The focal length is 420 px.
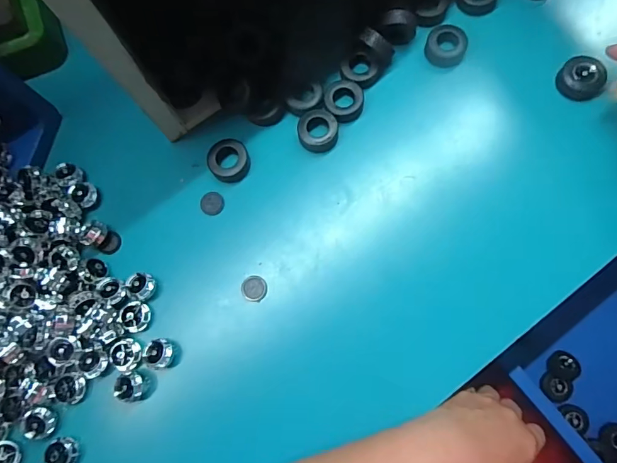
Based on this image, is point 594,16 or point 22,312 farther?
point 594,16

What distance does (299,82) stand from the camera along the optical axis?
399 millimetres

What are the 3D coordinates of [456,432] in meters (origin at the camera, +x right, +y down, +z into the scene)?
(0.107, 0.145, 0.306)

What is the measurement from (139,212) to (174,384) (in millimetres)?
228

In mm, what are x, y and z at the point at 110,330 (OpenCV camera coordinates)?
(-166, 83, 357)

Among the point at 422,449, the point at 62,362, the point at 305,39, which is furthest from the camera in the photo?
the point at 305,39

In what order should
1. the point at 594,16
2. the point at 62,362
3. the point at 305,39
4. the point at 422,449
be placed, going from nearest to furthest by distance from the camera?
the point at 422,449 → the point at 62,362 → the point at 305,39 → the point at 594,16

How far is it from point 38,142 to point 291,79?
0.812 feet

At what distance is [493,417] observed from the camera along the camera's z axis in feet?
1.066

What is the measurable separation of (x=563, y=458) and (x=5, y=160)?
0.735 m

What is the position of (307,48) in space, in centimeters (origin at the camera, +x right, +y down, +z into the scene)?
(-0.1, -17.1, 39.7)

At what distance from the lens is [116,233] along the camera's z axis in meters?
0.395

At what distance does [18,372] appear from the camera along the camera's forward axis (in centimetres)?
36.4

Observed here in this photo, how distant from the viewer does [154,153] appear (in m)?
0.415

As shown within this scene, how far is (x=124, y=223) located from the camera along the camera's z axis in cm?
39.8

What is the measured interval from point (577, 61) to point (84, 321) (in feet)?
1.604

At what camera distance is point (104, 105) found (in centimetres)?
41.9

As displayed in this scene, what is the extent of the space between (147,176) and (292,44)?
185mm

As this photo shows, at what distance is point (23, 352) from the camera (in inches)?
14.23

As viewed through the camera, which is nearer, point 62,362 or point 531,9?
point 62,362

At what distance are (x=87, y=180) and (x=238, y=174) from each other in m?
0.149

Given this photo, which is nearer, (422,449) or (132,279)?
(422,449)

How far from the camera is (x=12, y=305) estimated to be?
350 millimetres
